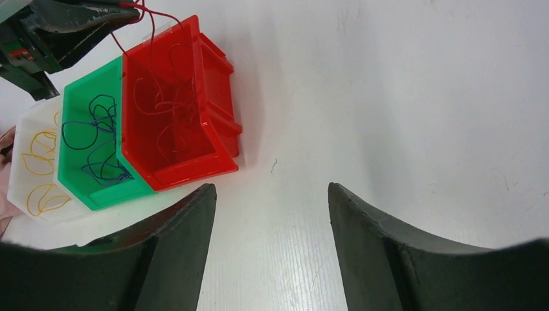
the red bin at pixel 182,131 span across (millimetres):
131
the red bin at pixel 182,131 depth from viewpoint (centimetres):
38.9
